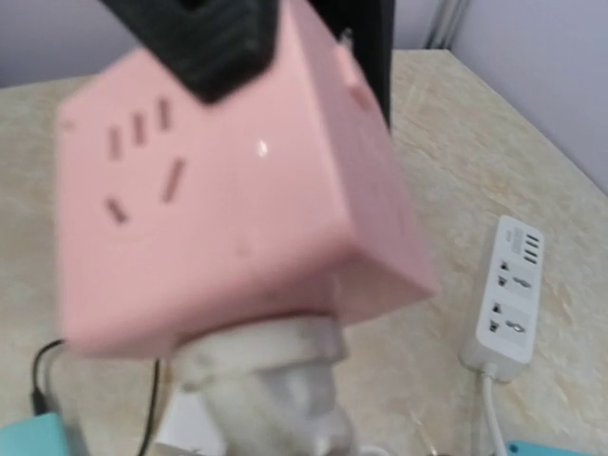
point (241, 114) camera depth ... 0.07 m
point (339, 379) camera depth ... 0.33 m
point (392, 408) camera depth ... 0.32 m
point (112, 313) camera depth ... 0.08 m
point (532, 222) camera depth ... 0.49 m
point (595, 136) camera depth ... 0.56 m
